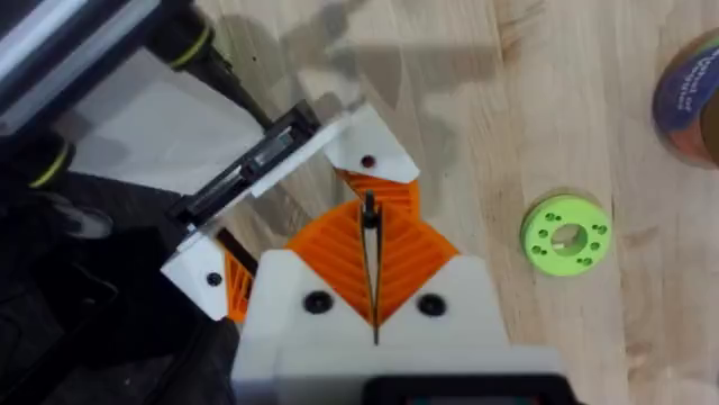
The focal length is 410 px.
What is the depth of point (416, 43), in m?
0.395
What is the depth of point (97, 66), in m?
0.120
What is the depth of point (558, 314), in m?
0.481
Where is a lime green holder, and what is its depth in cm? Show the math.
Pixel: (560, 259)
Edges: (531, 262), (599, 208)
Size in pixels = √((599 - 531)² + (262 - 208)²) = 87 px
Physical size ≈ 8.7 cm
Distance from the camera = focal length · physical size / size in pixels = 410 · 8.7 / 87 = 41.0 cm
